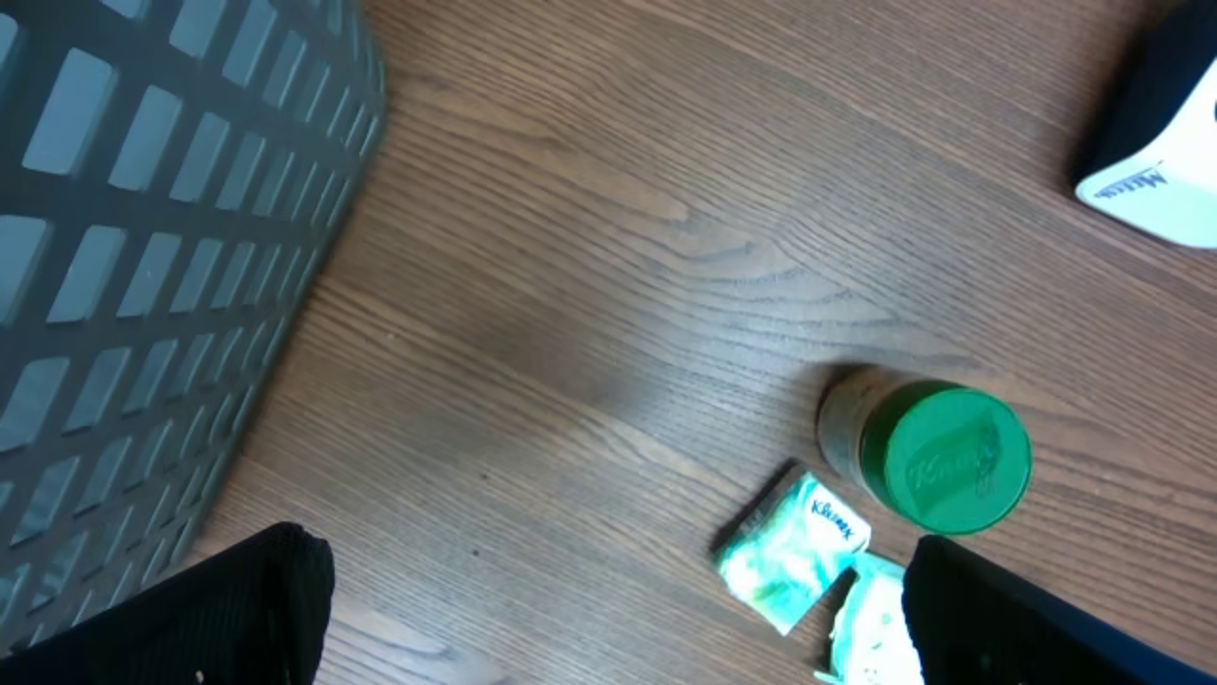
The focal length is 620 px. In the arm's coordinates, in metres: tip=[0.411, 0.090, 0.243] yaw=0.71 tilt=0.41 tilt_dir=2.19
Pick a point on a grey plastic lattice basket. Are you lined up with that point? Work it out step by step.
Grey plastic lattice basket: pixel (193, 107)
Going straight down, the gripper lands at: (591, 382)
Error right in the image ≈ -0.107 m
Error up in the image ≈ 0.090 m
Image right, in the arm's axes = (cos(yaw), sin(yaw)) = (cos(0.71), sin(0.71)) = (0.758, 0.652)
Image up, in the arm's axes = (-sin(yaw), cos(yaw)) = (-0.652, 0.758)
Move = error right × image right + error up × image up = -0.107 × (0.758, 0.652) + 0.090 × (-0.652, 0.758) = (-0.140, -0.002) m
New position = tip + move = (0.411, 0.090) + (-0.140, -0.002) = (0.271, 0.088) m
Length of the move = √((-0.140)² + (-0.002)²) = 0.140 m
Lined up (within 0.02 m)? 0.140 ≥ 0.02, so no
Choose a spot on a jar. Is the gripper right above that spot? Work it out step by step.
Jar: pixel (923, 438)
Going straight down, the gripper lands at: (591, 382)
Error right in the image ≈ 0.142 m
Error up in the image ≈ -0.014 m
Image right, in the arm's axes = (cos(yaw), sin(yaw)) = (cos(0.71), sin(0.71)) = (0.758, 0.652)
Image up, in the arm's axes = (-sin(yaw), cos(yaw)) = (-0.652, 0.758)
Move = error right × image right + error up × image up = 0.142 × (0.758, 0.652) + (-0.014) × (-0.652, 0.758) = (0.117, 0.082) m
New position = tip + move = (0.411, 0.090) + (0.117, 0.082) = (0.528, 0.172) m
Length of the move = √(0.117² + 0.082²) = 0.143 m
Lined up (within 0.02 m)? 0.143 ≥ 0.02, so no
